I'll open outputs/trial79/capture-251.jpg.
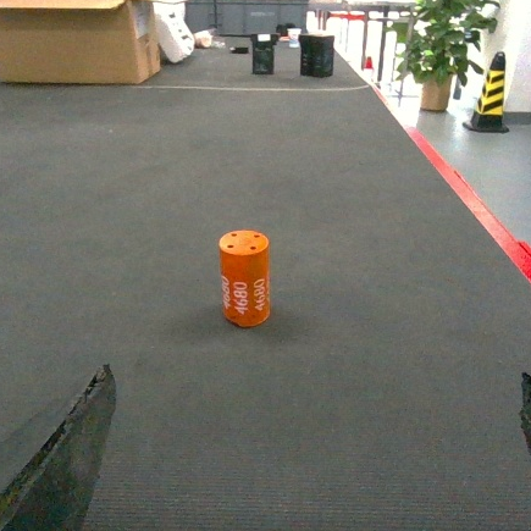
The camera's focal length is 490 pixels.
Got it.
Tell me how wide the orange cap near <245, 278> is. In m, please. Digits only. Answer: 0.042
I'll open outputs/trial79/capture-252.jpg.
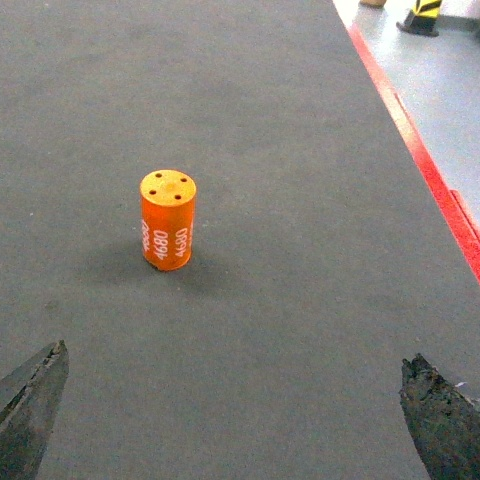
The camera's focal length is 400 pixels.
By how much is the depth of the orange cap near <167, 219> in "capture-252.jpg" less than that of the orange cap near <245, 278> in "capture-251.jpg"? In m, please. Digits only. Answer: 0.112
